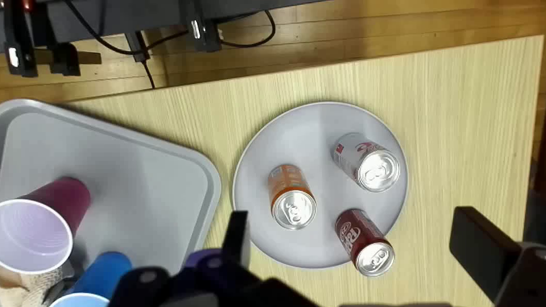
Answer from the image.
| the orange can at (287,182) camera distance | 0.48 meters |
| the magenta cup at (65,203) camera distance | 0.44 meters |
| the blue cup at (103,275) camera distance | 0.49 meters |
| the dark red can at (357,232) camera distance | 0.52 meters |
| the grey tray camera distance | 0.54 meters |
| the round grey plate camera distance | 0.53 meters |
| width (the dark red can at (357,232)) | 0.05 meters |
